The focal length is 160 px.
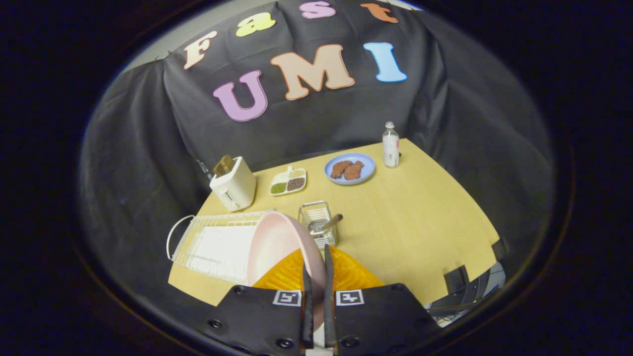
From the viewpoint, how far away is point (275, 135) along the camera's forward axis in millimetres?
844

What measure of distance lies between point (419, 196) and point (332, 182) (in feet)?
1.022

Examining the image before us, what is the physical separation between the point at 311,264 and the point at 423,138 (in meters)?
0.939

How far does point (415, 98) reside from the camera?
0.607 metres

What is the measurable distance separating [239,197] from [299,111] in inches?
22.02

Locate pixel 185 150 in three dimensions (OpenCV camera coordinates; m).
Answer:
(-0.832, -0.239, 0.705)

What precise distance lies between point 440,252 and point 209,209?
3.060ft

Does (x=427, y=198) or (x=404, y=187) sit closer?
(x=427, y=198)

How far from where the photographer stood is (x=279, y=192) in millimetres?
611

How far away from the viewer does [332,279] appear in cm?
8.5

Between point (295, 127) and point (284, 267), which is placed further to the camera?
point (295, 127)

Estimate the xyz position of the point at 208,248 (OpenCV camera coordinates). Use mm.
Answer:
(-418, 275, 449)

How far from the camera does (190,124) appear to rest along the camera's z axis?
0.695m

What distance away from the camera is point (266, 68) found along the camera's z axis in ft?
1.870

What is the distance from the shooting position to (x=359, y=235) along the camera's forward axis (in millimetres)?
393

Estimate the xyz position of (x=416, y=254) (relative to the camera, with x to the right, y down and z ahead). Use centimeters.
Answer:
(22.5, 19.0, 29.9)

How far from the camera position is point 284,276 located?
89 mm

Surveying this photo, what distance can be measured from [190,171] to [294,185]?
0.712 m

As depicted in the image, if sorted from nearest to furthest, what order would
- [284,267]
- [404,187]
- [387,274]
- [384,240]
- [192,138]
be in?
1. [284,267]
2. [387,274]
3. [384,240]
4. [404,187]
5. [192,138]

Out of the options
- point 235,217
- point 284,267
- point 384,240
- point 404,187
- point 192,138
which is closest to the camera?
point 284,267

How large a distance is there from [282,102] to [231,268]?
85.3 cm

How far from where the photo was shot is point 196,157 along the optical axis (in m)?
0.795

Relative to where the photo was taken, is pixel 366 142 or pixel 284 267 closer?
pixel 284 267
